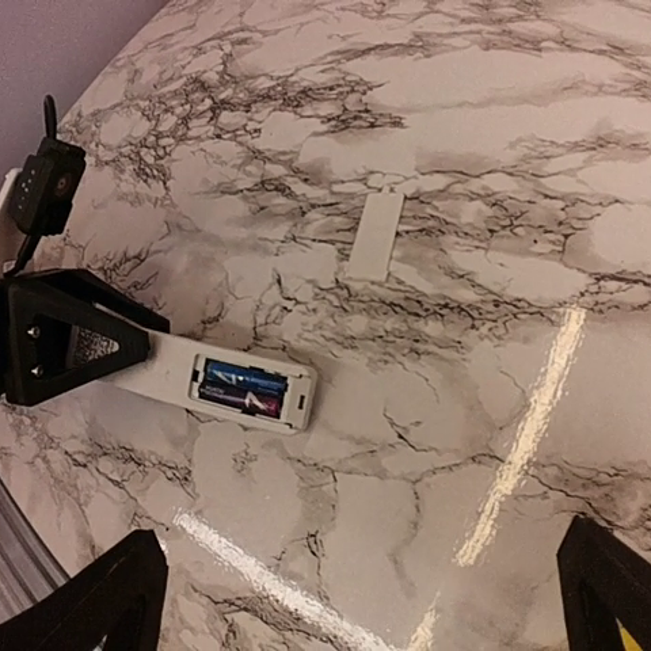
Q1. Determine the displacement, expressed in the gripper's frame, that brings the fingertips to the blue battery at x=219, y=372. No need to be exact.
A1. 7cm to the left / 4cm down / 13cm forward

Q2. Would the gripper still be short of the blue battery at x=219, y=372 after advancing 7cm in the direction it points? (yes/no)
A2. yes

